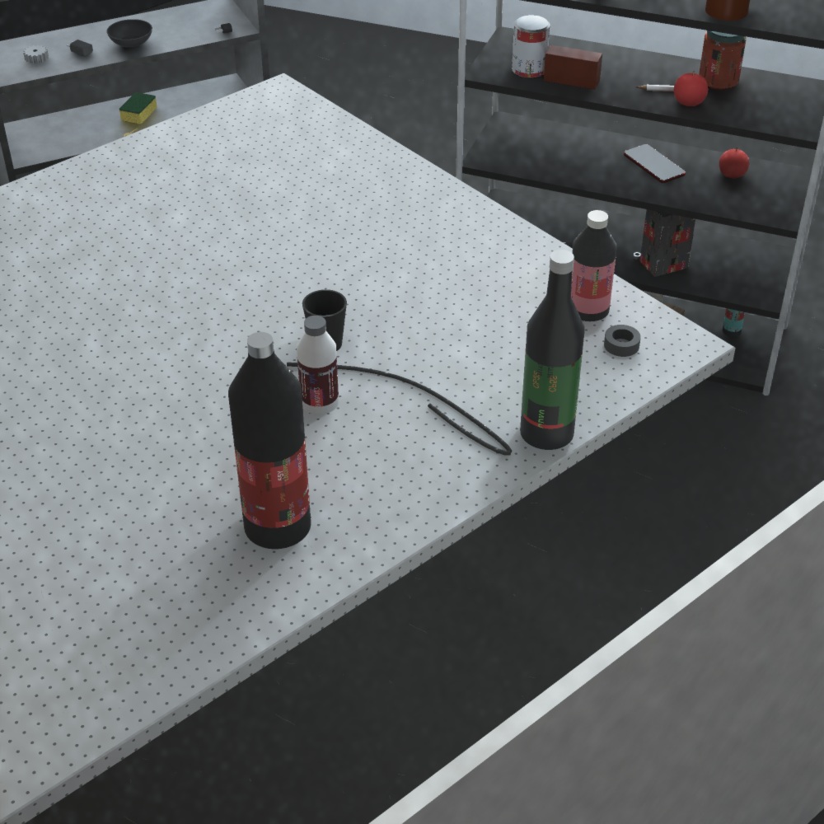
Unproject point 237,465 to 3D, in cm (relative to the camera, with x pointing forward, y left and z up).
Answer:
(173.3, 21.7, -6.7)

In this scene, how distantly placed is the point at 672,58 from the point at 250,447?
171.0 centimetres

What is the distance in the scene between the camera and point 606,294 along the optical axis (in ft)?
6.96

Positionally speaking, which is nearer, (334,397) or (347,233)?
(334,397)

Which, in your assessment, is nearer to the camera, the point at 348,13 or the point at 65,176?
the point at 65,176

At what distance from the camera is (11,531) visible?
182.0 centimetres

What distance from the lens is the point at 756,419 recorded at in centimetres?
310.0

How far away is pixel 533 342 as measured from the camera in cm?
182.6

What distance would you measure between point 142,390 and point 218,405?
0.392ft

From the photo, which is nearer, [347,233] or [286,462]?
[286,462]

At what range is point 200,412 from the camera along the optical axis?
6.540 feet

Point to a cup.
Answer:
[329,310]

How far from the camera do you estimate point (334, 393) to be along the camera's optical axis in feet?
6.50

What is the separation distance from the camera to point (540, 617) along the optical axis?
2678 millimetres

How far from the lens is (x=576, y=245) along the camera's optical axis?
82.04 inches

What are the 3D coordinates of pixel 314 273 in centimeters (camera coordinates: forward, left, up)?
(224.1, 15.7, 22.2)

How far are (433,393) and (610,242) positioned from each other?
0.35m

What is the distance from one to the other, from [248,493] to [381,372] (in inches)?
14.98
